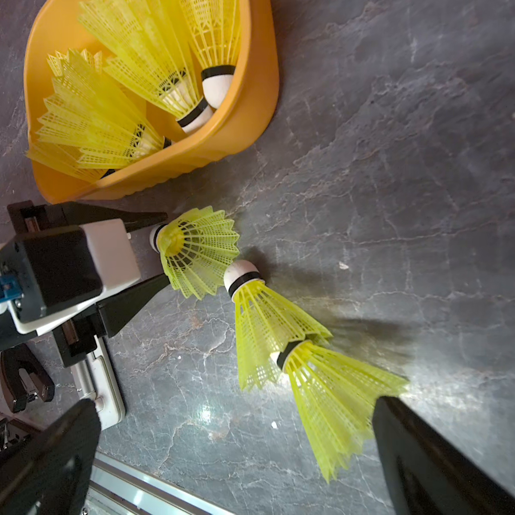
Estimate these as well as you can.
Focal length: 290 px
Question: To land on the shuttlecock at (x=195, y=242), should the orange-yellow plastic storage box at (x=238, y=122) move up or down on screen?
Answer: down

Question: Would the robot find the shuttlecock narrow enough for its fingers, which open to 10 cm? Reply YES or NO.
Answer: YES

